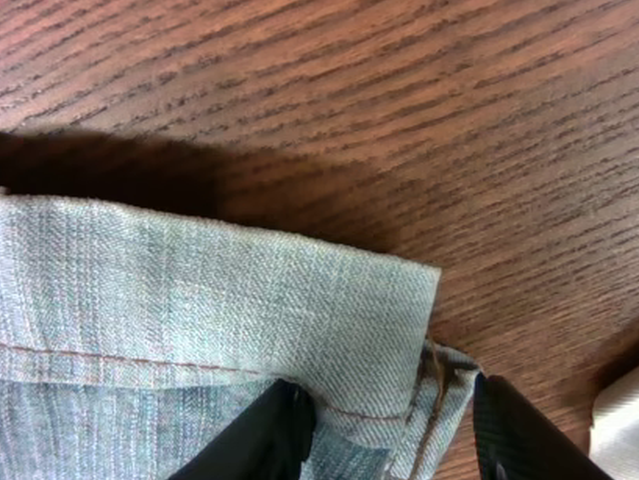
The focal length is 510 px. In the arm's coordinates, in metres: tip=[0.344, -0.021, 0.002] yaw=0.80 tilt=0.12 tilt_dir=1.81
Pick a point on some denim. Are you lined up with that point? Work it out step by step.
Denim: pixel (105, 319)
Going straight down, the gripper lands at: (390, 371)
Offset right in the picture ≈ -0.054 m
Offset up in the picture ≈ 0.011 m
Picture right, in the arm's axes = (cos(yaw), sin(yaw)) = (cos(0.80), sin(0.80)) = (0.697, 0.717)
Picture up, in the arm's axes = (-sin(yaw), cos(yaw)) = (-0.717, 0.697)
Move = offset right × picture right + offset up × picture up = -0.054 × (0.697, 0.717) + 0.011 × (-0.717, 0.697) = (-0.046, -0.031) m
Target = tip + move = (0.344, -0.021) + (-0.046, -0.031) = (0.298, -0.052) m
Distance to move = √((-0.046)² + (-0.031)²) = 0.055 m
Lined up (within 0.02 m)? 0.055 ≥ 0.02, so no
